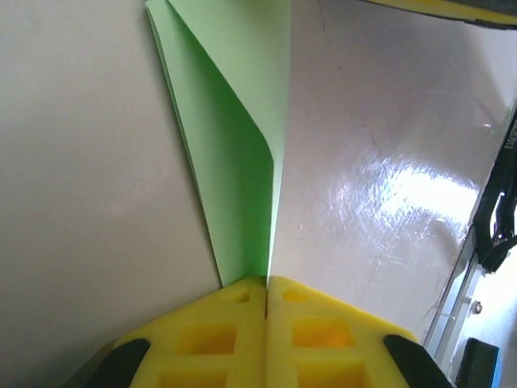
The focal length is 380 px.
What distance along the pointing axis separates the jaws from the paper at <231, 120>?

0.7 centimeters

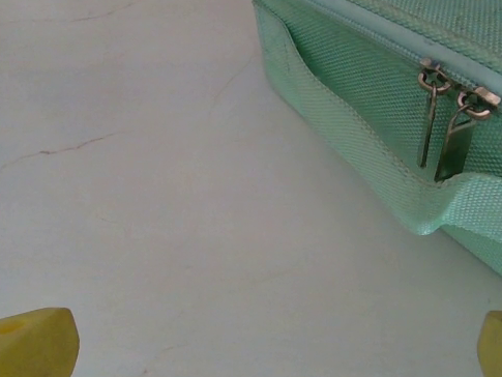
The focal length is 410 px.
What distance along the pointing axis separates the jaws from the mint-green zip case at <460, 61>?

5.6 centimeters

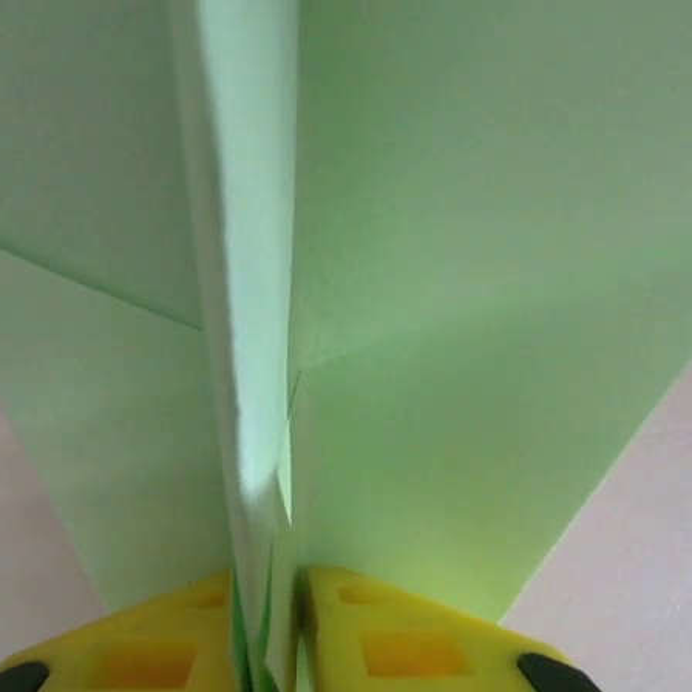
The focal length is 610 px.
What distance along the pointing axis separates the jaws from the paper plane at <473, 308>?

1.1 centimeters

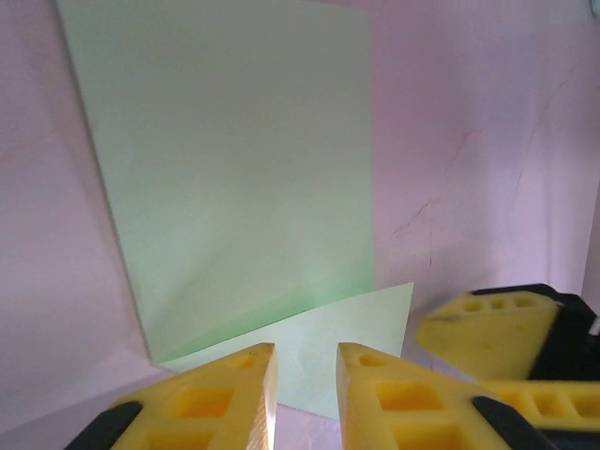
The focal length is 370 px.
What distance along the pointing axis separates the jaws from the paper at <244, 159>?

4.5 centimeters

